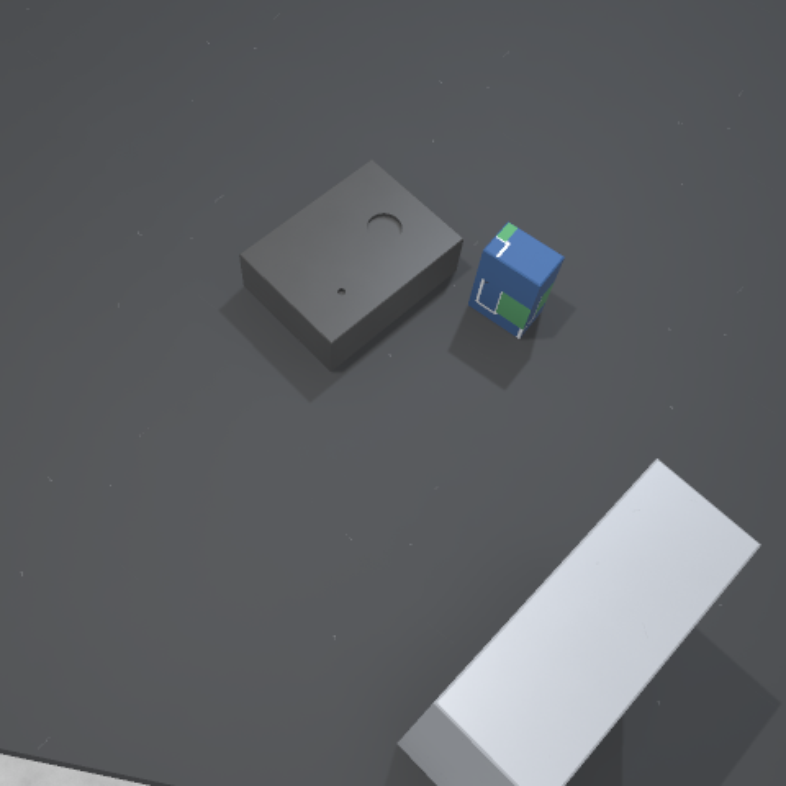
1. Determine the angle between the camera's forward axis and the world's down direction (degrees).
26
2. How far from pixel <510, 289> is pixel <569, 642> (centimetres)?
23
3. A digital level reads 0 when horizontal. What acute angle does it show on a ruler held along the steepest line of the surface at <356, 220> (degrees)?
0
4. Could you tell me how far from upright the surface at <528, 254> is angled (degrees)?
90
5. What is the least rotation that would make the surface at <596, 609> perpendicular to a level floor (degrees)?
90
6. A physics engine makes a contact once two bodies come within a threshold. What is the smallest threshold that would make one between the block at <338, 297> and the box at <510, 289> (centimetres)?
2
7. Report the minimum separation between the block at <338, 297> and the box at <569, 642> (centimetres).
16
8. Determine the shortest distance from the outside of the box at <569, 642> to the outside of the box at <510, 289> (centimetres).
13
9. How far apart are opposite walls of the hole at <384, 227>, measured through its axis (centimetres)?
2
